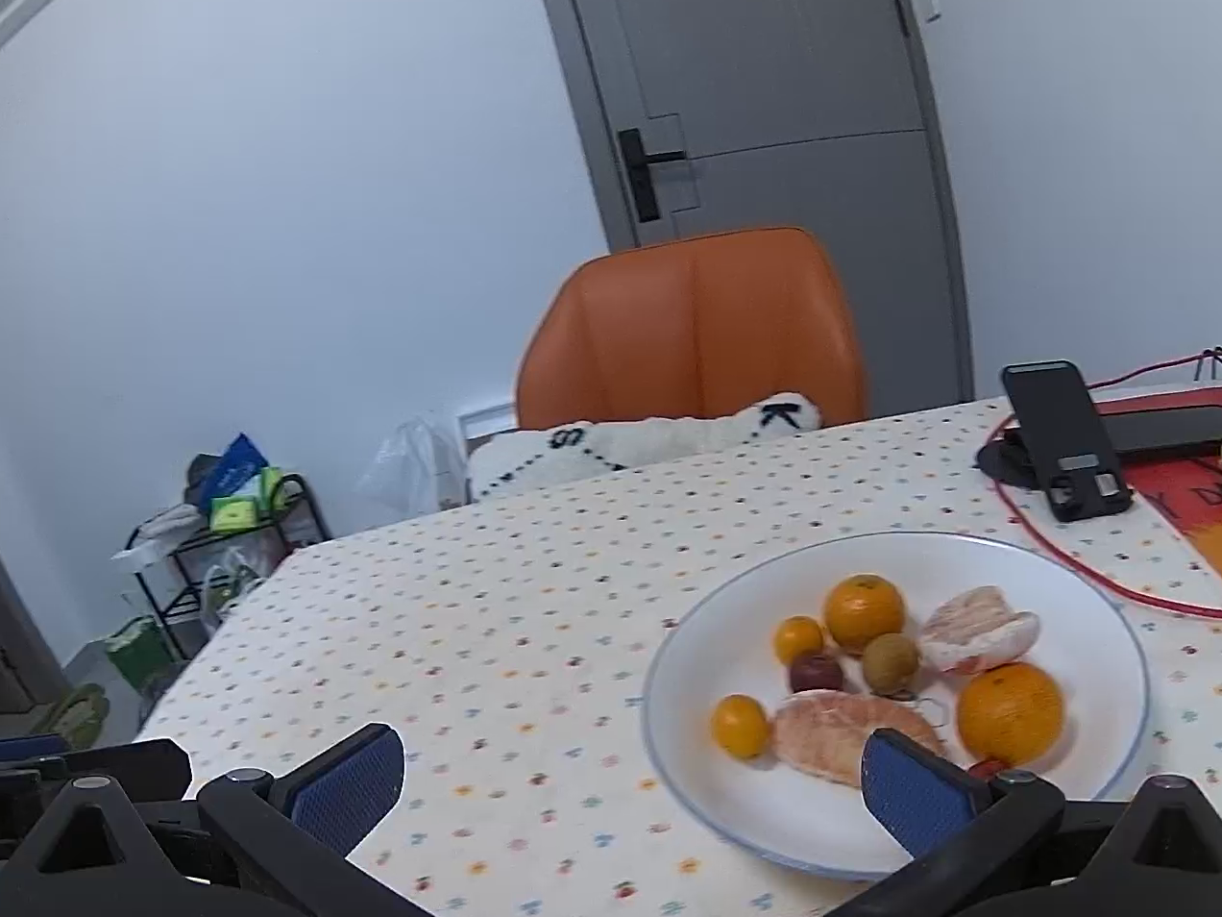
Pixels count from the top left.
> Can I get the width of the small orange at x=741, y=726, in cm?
2.5 centimetres
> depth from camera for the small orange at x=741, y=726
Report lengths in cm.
28.2 centimetres
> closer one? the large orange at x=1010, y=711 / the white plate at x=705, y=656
The large orange
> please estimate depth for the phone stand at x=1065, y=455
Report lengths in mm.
398 millimetres
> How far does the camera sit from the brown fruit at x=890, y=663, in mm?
291 millimetres
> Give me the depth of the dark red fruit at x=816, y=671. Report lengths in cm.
29.9 centimetres
